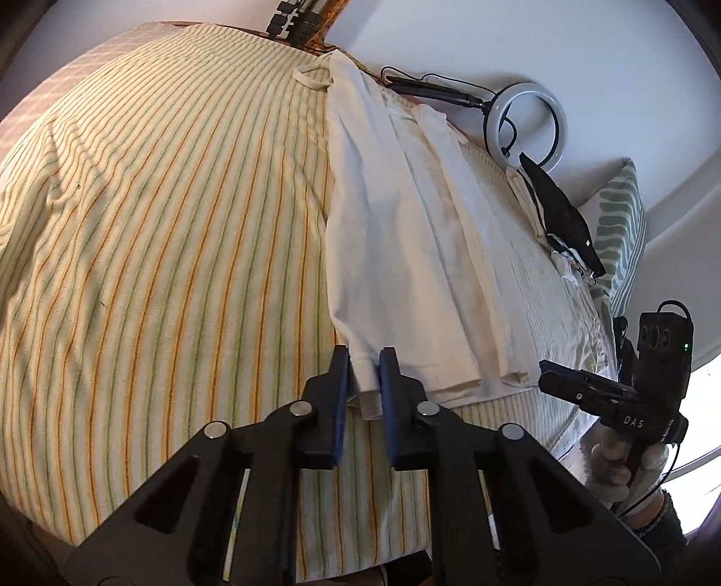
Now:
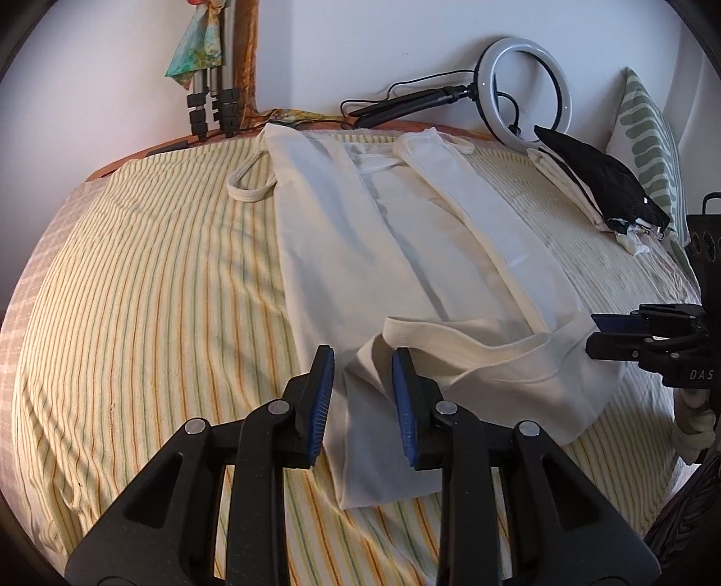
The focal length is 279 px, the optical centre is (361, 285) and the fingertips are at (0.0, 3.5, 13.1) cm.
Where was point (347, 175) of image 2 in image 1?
[379, 108]
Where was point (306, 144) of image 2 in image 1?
[358, 73]
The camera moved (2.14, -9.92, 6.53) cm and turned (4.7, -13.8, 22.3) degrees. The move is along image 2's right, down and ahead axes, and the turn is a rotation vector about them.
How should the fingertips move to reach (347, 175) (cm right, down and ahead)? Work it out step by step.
In image 1: (379, 108)
Lens distortion: too large to triangulate
Estimated depth ≈ 23.3 cm
Right of the camera ≈ -1.3 cm
Down from the camera ≈ -9.7 cm
Offset = (right, down, depth) - fingertips = (-1.3, -9.7, 23.3) - (0.0, 3.5, 13.1) = (-1.3, -13.2, 10.2) cm
If I closed now, would that point be between the fingertips? no
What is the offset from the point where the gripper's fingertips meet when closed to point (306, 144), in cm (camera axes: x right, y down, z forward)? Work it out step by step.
In image 1: (358, 73)
Lens distortion: too large to triangulate
Estimated depth ≈ 24.1 cm
Right of the camera ≈ -5.3 cm
Down from the camera ≈ -13.6 cm
Offset = (right, down, depth) - fingertips = (-5.3, -13.6, 24.1) - (0.0, 3.5, 13.1) = (-5.3, -17.1, 11.0) cm
If I closed now, would that point be between the fingertips? no
